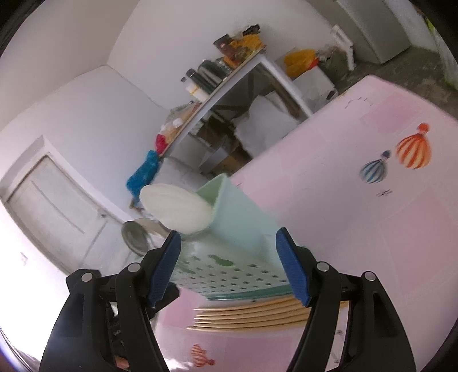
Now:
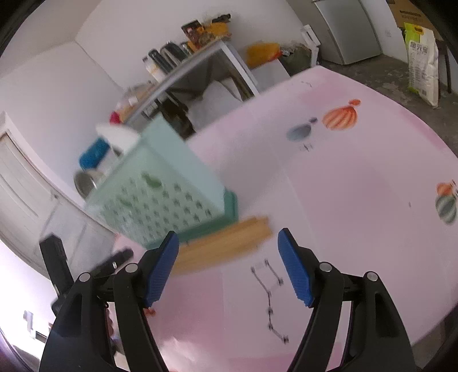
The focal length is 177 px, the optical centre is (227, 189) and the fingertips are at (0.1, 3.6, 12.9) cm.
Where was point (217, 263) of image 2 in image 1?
[287, 326]
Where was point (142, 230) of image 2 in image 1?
[204, 287]
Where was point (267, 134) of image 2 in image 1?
[337, 170]
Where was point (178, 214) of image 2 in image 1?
[248, 282]
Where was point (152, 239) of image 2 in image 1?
[214, 293]
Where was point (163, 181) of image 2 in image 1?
[235, 262]
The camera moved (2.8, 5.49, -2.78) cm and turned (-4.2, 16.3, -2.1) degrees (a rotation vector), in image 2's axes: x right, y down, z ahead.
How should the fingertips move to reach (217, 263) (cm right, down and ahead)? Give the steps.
Same point in image 1: (287, 326)
Lens distortion: too large to triangulate
Estimated depth ≈ 19.2 cm
Right of the camera ≈ -1.1 cm
Down from the camera ≈ 8.5 cm
From the fingertips = (right, down, depth) - fingertips = (-1.1, 8.5, 19.2) - (0.1, 3.6, 12.9) = (-1.2, 4.9, 6.3) cm
Between the fingers? no
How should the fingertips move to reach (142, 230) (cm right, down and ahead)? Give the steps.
Same point in image 1: (204, 287)
Lens distortion: too large to triangulate
Estimated depth ≈ 22.7 cm
Right of the camera ≈ -12.0 cm
Down from the camera ≈ 5.8 cm
From the fingertips = (right, down, depth) - fingertips = (-12.0, 5.8, 22.7) - (0.1, 3.6, 12.9) = (-12.1, 2.2, 9.8) cm
Between the fingers? no
